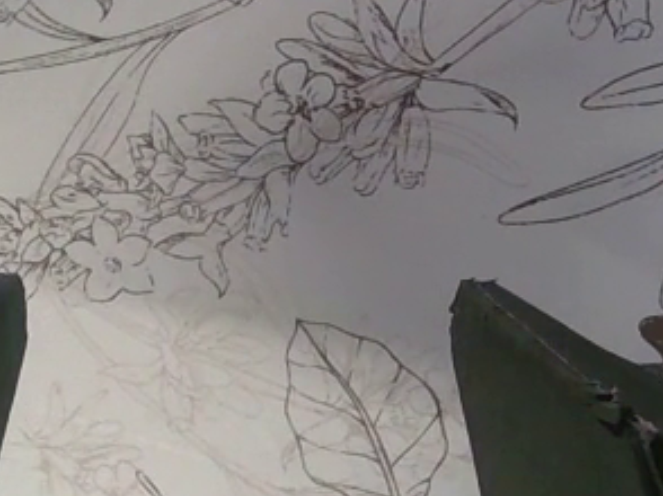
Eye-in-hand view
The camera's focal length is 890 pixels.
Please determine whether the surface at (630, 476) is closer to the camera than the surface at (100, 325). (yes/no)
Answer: yes
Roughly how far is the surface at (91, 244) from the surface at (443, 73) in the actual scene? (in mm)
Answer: 90 mm
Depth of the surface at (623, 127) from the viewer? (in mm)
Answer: 188 mm
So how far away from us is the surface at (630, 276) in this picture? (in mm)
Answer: 189 mm
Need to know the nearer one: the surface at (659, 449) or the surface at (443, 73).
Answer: the surface at (659, 449)
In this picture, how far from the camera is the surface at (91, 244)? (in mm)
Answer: 207 mm
